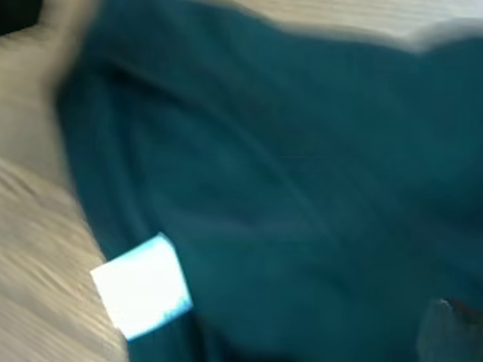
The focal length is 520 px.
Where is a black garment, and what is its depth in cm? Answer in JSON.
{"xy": [359, 177], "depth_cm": 24.1}
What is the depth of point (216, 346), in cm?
25.2
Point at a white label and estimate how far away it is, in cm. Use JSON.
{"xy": [140, 282], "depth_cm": 27.9}
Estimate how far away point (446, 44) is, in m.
0.237
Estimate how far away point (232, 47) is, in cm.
28.4
